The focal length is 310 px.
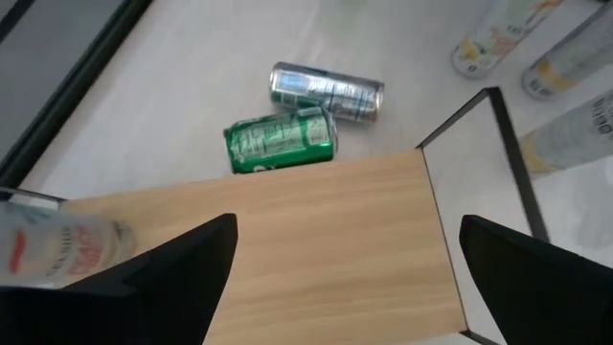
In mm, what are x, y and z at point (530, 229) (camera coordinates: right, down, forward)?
(152, 37, 212)

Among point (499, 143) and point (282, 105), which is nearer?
point (499, 143)

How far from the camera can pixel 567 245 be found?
37.7cm

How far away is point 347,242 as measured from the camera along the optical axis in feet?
1.075

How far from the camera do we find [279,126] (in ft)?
1.115

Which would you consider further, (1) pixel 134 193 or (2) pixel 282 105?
(2) pixel 282 105

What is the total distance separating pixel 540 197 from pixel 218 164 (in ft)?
1.351

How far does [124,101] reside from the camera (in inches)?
16.06

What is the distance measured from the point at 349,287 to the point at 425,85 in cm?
28.9

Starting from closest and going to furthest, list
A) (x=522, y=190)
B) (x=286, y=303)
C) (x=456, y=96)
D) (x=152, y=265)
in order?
1. (x=152, y=265)
2. (x=522, y=190)
3. (x=286, y=303)
4. (x=456, y=96)

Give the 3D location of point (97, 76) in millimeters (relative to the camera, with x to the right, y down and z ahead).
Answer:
(-285, -134, 413)

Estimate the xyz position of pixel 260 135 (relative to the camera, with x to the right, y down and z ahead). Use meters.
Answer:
(-0.053, -0.043, 0.336)

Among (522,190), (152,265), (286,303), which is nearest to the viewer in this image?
(152,265)

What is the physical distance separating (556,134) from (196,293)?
388mm

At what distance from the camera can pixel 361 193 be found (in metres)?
0.341

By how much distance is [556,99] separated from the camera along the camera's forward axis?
1.402ft

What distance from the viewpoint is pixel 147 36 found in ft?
1.416

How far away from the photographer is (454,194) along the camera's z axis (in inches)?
15.40

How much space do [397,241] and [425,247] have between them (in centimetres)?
3.0

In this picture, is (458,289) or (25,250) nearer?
(25,250)

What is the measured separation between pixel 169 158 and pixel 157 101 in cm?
8.3

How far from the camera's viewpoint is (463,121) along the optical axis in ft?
0.895

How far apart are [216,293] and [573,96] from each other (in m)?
0.541
